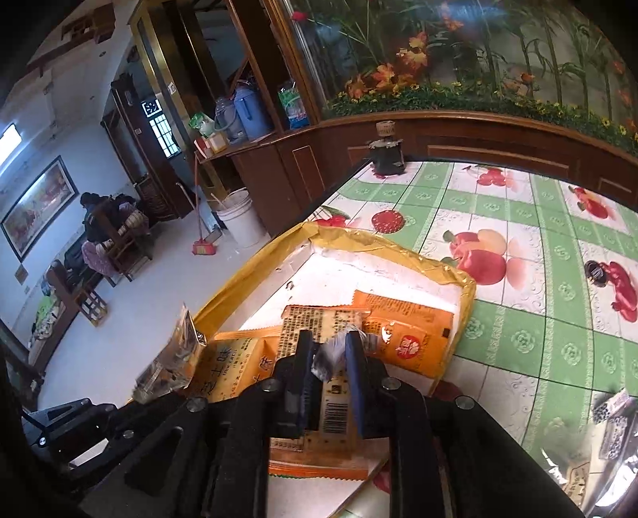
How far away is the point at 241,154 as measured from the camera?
1.296m

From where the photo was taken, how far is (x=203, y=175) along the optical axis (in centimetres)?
178.8

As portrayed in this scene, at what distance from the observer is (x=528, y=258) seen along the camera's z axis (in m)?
0.191

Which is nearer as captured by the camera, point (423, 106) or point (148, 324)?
point (423, 106)

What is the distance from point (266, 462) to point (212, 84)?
222.3 cm

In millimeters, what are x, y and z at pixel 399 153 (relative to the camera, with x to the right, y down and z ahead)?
(126, -206, 369)

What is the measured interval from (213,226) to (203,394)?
2.364m

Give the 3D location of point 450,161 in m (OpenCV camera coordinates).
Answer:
(0.228, -0.206, 0.373)

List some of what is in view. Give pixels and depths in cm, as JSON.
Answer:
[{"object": "orange packets", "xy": [407, 331], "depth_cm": 16.5}, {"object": "silver packet", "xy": [172, 359], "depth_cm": 13.9}, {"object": "table", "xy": [518, 207], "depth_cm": 24.6}, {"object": "small blue-and-white packet", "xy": [331, 357], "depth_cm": 11.8}, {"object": "dark bottle", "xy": [385, 155], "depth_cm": 37.2}]

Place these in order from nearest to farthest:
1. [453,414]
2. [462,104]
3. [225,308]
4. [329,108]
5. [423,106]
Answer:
[453,414] → [225,308] → [462,104] → [423,106] → [329,108]

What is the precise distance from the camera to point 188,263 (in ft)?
6.595

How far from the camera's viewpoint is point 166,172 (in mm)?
2704

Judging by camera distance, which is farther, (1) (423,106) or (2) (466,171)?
(1) (423,106)

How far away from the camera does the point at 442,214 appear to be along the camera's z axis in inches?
10.97

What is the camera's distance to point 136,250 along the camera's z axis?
8.097ft

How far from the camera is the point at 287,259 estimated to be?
0.837 ft

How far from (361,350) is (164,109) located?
235.2cm

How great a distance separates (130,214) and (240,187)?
67.78 inches
